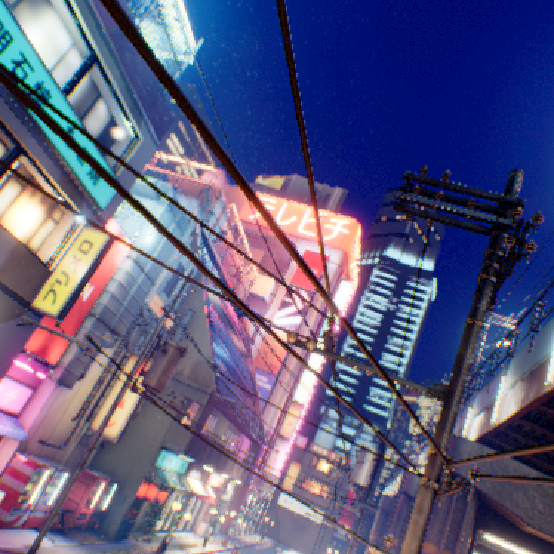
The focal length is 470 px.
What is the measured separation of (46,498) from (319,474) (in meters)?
52.4

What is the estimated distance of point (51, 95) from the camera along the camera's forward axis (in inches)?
408

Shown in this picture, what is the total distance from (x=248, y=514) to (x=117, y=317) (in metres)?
34.8

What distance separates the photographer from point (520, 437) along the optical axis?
16240 millimetres

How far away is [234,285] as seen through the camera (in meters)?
40.6

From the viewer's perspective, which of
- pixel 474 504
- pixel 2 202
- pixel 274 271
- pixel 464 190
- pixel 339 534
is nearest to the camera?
pixel 464 190

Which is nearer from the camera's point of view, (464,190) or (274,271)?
(464,190)

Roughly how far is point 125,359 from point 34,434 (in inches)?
183

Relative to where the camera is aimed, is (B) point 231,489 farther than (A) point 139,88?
Yes

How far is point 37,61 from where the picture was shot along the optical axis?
9812 mm

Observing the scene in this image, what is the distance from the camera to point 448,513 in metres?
18.0

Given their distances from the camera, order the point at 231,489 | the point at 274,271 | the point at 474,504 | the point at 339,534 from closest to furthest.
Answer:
the point at 474,504
the point at 231,489
the point at 274,271
the point at 339,534

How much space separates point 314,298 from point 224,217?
57.3ft

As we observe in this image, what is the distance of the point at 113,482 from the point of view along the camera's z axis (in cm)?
2023

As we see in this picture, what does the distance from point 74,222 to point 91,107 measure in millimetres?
3037

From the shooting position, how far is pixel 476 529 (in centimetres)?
1859

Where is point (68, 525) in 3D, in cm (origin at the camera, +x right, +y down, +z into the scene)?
(-795, 948, 1786)

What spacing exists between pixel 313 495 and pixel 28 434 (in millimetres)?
53752

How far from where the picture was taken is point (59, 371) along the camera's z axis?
1576 centimetres

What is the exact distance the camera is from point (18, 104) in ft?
32.1

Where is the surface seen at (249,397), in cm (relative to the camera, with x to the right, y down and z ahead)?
(-235, 1028, 3996)

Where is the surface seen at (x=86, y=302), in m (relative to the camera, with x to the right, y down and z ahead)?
(-6.50, 0.90, 16.14)

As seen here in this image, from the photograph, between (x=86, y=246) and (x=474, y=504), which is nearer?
(x=86, y=246)
